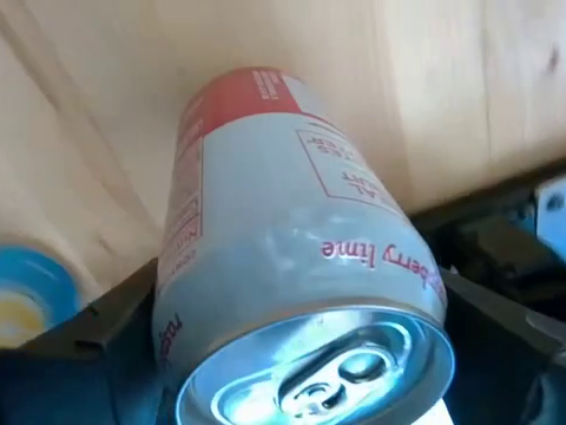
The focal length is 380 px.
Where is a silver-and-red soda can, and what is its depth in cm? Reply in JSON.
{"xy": [288, 283], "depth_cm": 6.6}
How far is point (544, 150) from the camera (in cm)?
22.9
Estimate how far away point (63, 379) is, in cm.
4.5
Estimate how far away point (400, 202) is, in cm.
23.7
